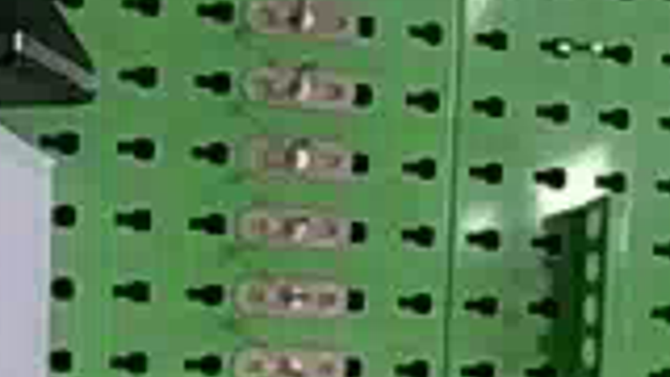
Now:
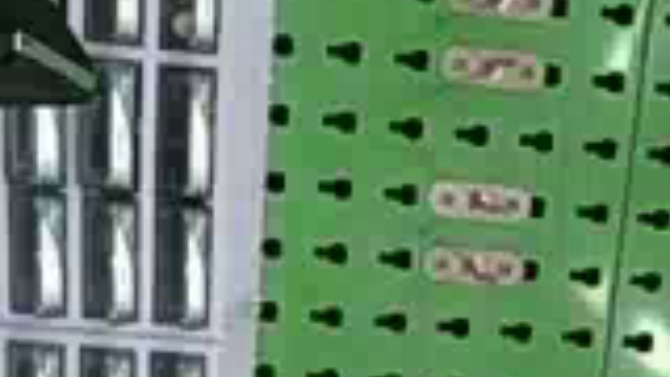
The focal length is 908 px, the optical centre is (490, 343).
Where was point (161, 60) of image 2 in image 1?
out of view
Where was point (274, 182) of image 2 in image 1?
out of view
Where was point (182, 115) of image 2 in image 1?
out of view
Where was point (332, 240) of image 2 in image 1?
out of view
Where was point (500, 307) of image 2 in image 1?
out of view
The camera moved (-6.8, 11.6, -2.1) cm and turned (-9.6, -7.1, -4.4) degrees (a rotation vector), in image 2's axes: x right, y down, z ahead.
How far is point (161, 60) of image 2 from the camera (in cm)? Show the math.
Match in image 1: out of view, so can't triangulate
Depth ~ 56.9 cm
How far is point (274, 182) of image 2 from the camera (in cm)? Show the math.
Match in image 1: out of view, so can't triangulate
Depth ~ 77.1 cm
